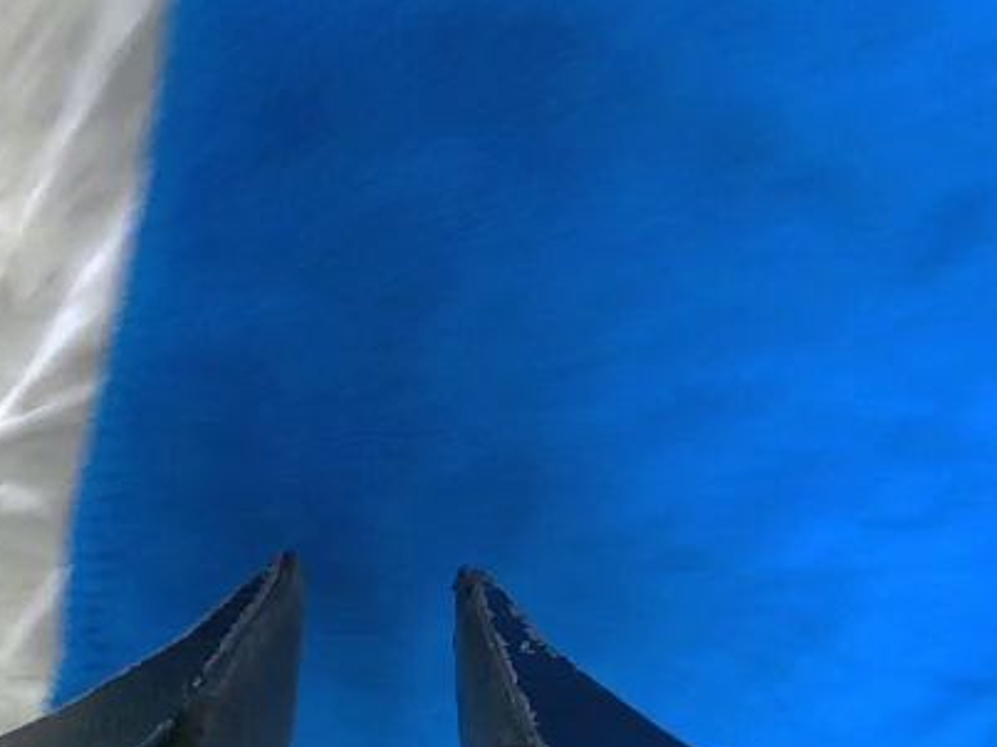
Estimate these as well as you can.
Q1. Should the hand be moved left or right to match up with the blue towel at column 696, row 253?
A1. My answer: right.

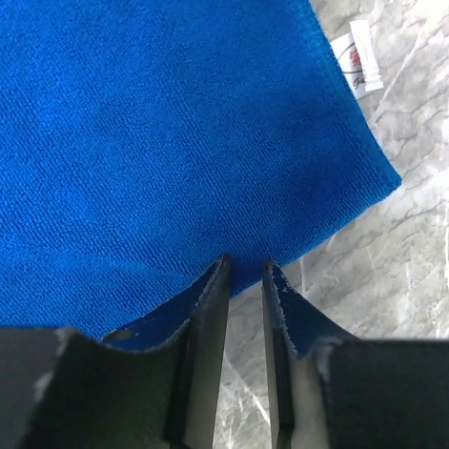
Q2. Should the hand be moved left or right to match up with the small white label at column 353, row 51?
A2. My answer: right.

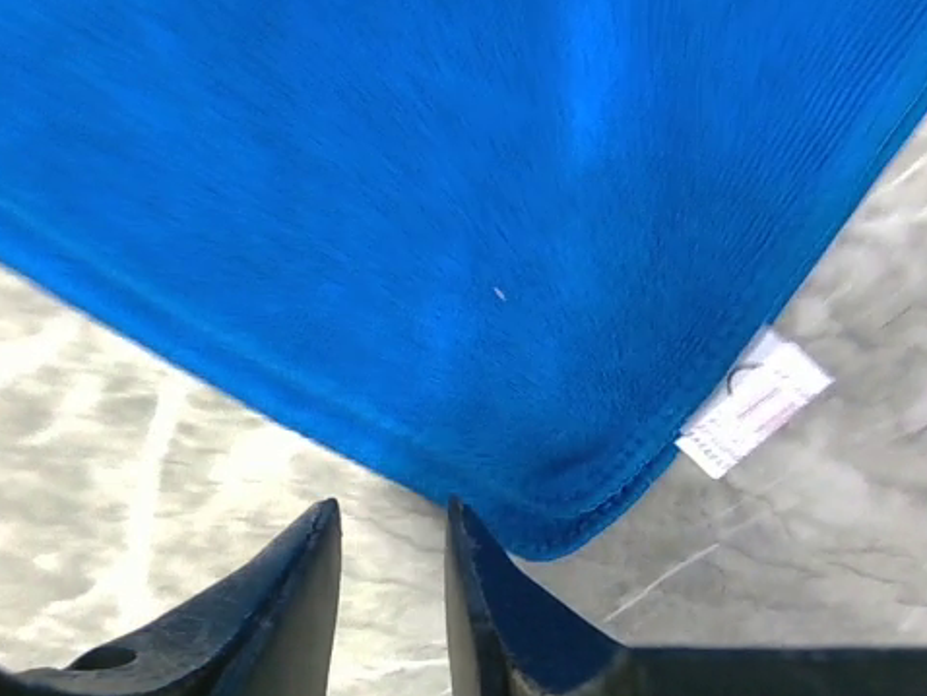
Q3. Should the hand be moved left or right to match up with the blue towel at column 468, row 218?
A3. My answer: right.

